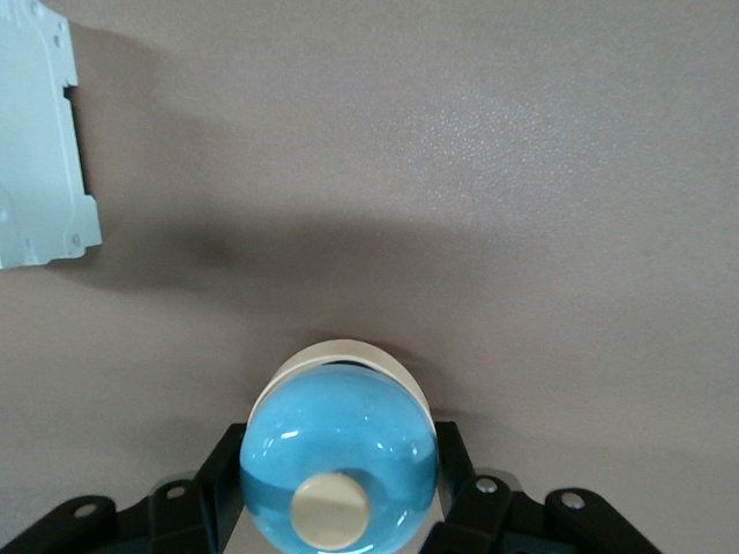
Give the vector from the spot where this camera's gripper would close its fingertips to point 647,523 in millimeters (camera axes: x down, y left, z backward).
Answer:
(32, -113, -1)

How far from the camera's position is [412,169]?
145 mm

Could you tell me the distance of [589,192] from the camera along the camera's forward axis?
0.473 feet

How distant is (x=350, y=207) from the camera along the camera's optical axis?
0.148m

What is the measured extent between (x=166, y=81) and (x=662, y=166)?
0.530 ft

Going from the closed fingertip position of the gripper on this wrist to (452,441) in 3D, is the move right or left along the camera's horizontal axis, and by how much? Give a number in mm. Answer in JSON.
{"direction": "right", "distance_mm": 35}

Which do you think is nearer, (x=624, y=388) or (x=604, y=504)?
(x=604, y=504)

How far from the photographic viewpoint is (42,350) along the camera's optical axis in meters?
0.162

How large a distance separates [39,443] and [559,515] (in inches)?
7.22

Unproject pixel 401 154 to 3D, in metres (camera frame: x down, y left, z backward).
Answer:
(-0.040, -0.009, -0.144)

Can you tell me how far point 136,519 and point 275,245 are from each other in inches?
3.40

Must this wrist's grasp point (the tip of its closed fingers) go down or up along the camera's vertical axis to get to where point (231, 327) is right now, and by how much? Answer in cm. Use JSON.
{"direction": "up", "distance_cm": 4.3}

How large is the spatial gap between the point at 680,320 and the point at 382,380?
10.5 cm

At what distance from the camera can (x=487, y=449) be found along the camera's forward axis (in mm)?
162

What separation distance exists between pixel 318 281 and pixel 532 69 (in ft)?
0.316

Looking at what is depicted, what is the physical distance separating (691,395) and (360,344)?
11.7cm

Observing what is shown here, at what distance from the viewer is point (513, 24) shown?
0.136m

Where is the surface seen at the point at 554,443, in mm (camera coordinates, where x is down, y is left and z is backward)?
(60, -66, -161)

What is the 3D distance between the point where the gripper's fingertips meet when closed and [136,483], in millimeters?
83

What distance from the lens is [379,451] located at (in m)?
0.121

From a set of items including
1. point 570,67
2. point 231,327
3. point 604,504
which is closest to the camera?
point 604,504

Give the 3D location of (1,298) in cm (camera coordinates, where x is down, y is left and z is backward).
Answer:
(0.7, 13.3, -15.9)

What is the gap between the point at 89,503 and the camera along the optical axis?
104 mm

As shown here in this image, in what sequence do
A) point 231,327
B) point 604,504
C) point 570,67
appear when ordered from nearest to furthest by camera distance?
point 604,504, point 570,67, point 231,327

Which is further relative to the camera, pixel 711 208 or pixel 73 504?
pixel 711 208

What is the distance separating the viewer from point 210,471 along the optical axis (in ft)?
0.403

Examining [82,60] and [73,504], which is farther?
[82,60]
